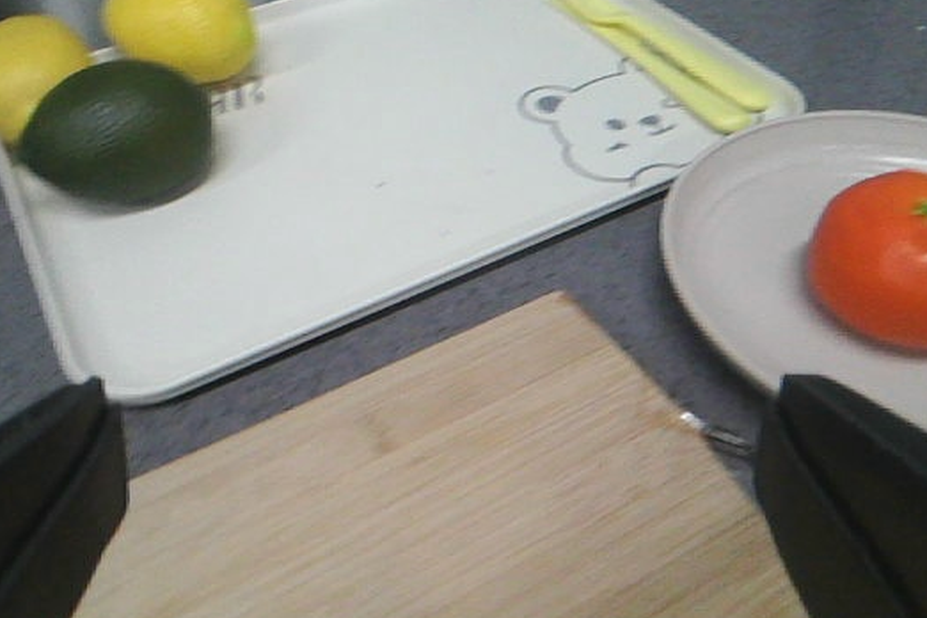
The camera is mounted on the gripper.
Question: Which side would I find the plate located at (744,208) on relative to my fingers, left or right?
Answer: Right.

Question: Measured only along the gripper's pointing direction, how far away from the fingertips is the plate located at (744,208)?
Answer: 284 millimeters.

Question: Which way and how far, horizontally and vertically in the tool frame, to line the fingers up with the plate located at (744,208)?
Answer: 145 millimeters right; 58 millimeters down.

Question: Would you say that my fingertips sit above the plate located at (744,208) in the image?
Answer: No.

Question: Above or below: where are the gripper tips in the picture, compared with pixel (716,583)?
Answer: Above.

